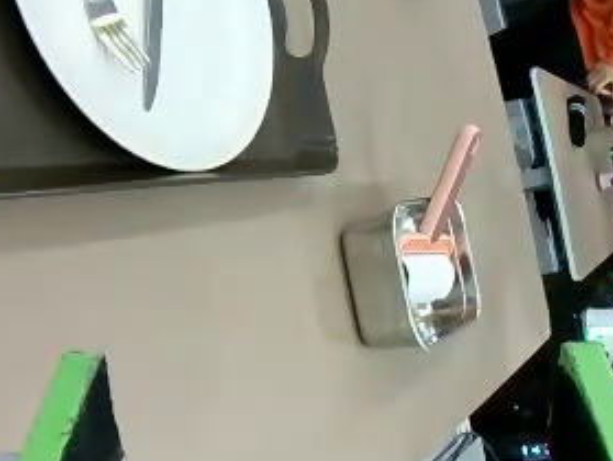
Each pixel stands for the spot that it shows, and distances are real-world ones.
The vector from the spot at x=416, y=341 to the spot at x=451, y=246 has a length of fifteen centimetres.
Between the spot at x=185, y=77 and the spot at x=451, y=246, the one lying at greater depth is the spot at x=451, y=246.
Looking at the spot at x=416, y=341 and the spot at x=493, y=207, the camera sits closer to the spot at x=416, y=341.
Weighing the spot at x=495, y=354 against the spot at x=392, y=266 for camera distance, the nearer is the spot at x=392, y=266.
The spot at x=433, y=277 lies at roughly seventy-three centimetres from the camera.
